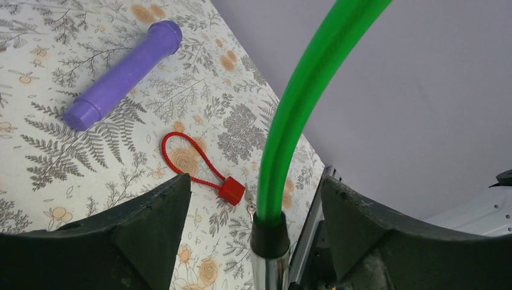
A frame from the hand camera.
Input: how far to the purple cylinder from the fingertips
[A] 53 cm [B] 25 cm
Output: [B] 25 cm
